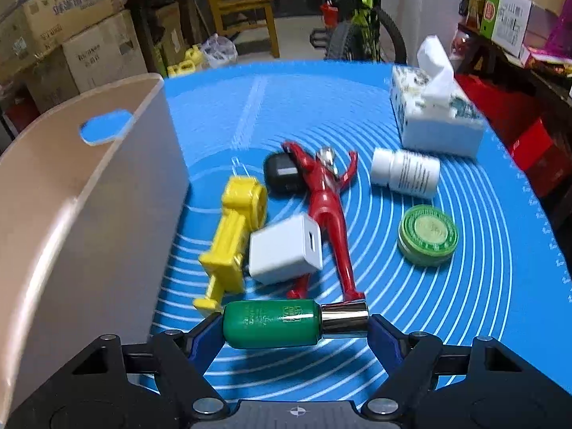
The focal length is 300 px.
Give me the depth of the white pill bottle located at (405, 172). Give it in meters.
0.234 m.
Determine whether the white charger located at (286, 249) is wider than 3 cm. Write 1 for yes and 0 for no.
1
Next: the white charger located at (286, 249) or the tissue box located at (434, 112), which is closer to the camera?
The white charger.
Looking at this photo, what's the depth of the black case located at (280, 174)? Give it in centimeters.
25.4 cm.
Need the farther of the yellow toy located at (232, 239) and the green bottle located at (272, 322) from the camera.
The yellow toy.
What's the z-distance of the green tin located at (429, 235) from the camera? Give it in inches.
8.3 in.
